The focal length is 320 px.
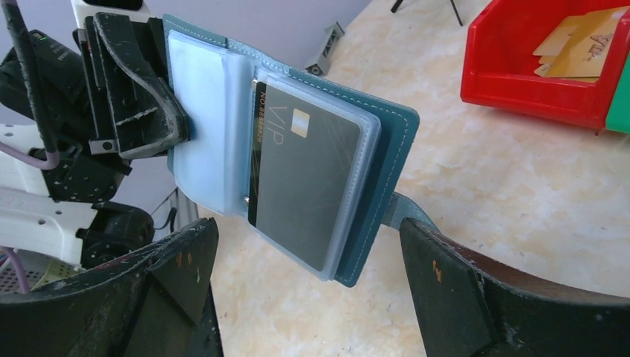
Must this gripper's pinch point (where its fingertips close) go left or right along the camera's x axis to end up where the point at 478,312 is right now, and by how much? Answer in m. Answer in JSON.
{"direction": "right", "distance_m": 0.044}

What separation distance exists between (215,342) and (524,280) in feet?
1.221

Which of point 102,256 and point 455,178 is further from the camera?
point 102,256

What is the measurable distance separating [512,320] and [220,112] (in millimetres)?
149

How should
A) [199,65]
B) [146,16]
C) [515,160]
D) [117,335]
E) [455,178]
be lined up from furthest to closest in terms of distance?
[455,178], [515,160], [146,16], [199,65], [117,335]

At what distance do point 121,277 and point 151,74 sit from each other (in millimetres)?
166

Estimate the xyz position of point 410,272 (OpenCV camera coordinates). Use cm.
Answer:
(4.0, 3.8, 13.4)

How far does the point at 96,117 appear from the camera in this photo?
230 millimetres

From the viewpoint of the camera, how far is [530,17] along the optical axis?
30.1 cm

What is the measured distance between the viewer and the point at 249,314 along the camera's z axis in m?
0.364

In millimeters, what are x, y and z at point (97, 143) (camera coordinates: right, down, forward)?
(-155, -27, 227)

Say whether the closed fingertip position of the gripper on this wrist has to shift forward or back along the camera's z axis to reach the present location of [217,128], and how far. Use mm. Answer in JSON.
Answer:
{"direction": "forward", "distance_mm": 22}

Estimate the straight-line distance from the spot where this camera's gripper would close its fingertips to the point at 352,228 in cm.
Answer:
2.2

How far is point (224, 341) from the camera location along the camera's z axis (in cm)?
36.4

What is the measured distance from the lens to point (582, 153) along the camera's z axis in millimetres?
240

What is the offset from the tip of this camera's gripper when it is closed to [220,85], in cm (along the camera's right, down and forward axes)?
(-4.3, -6.7, 0.9)

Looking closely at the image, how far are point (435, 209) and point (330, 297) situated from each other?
0.422 feet

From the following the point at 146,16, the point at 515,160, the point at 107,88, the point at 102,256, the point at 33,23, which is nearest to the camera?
the point at 107,88

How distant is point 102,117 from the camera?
23.1 cm

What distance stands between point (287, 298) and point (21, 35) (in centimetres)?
30.4

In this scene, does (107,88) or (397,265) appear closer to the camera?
(107,88)

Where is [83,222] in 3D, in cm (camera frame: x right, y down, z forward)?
(-27.9, 5.1, 38.3)

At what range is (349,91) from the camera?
0.129 meters

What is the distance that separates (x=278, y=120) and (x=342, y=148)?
0.036 metres

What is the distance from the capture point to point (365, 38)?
591mm

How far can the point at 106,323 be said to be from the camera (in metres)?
0.070
